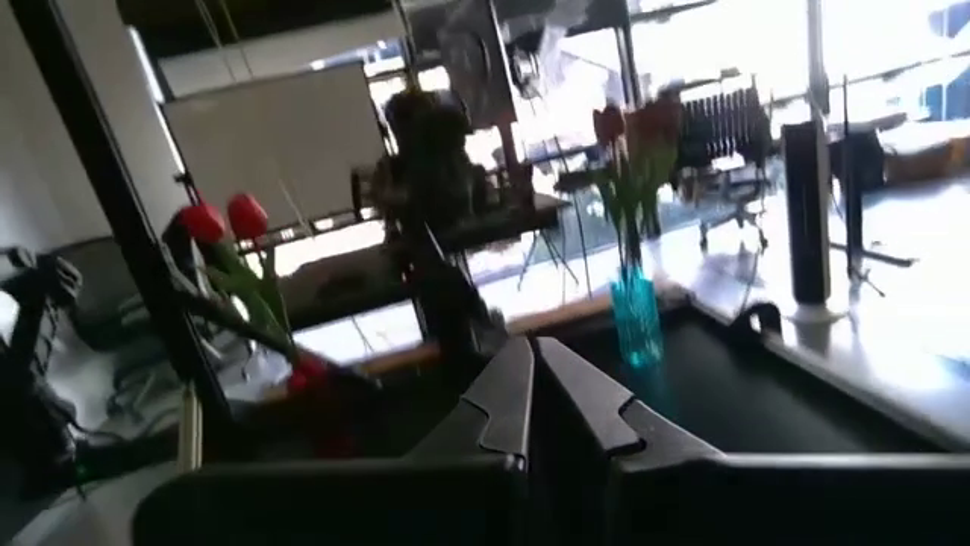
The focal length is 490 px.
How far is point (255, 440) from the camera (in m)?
0.69
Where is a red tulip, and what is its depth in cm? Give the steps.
Location: (247, 214)
Edges: (240, 195), (254, 237)
Span in the image = √((254 - 240)² + (237 - 195)²) = 44 px
Actual span ≈ 4.2 cm
Depth = focal length · actual span / span in the image = 490 · 4.2 / 44 = 46.8 cm
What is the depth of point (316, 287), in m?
1.18
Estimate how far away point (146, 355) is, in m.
2.60
